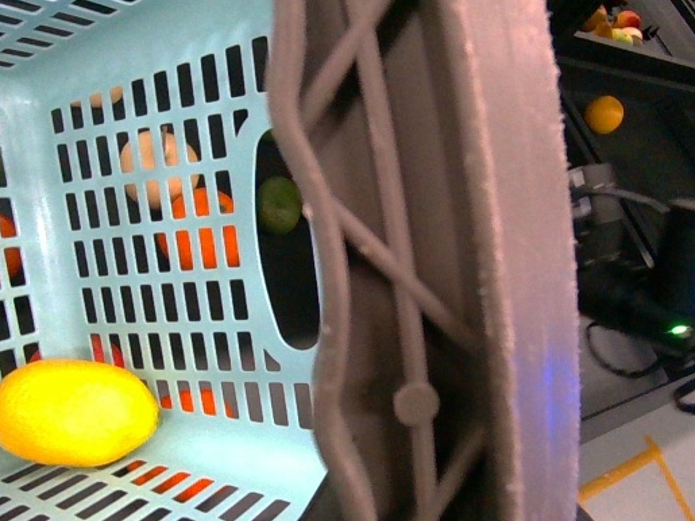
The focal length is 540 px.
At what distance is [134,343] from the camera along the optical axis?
322 mm

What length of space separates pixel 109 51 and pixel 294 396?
0.646 feet

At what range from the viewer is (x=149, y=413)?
0.986 ft

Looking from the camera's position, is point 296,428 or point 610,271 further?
point 610,271

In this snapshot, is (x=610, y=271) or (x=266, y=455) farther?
(x=610, y=271)

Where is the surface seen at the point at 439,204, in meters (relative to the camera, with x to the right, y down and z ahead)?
(0.012, -0.007, 0.069)

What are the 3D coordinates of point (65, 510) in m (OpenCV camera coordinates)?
(-0.135, 0.120, 0.256)

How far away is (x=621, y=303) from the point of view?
14.38 inches

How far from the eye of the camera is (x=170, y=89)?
27.5 cm

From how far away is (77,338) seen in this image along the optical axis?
325 mm

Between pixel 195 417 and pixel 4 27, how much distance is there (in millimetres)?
215

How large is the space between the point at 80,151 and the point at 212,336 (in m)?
0.139

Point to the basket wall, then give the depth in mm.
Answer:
[104,134], 294 mm

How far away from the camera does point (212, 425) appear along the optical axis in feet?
0.977

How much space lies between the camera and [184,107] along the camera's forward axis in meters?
0.301

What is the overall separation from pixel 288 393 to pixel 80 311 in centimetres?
14.1

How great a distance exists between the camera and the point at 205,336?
290 millimetres

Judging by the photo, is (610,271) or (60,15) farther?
(610,271)
